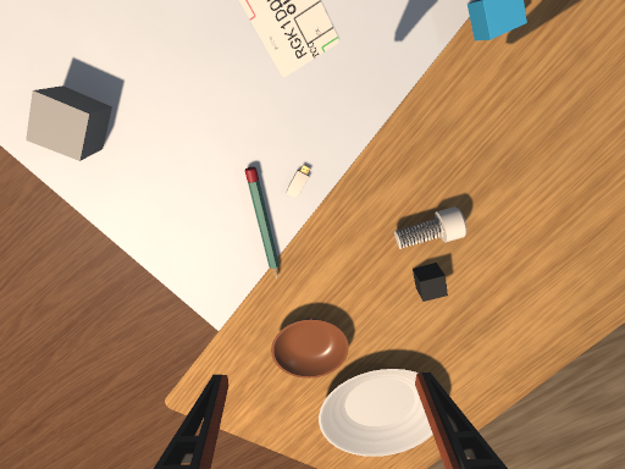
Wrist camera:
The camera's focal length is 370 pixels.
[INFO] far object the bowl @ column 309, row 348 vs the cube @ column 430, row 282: the bowl
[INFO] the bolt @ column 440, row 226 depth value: 35.1 cm
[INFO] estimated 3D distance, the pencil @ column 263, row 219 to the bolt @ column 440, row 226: 16.9 cm
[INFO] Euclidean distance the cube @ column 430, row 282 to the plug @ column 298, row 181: 16.9 cm
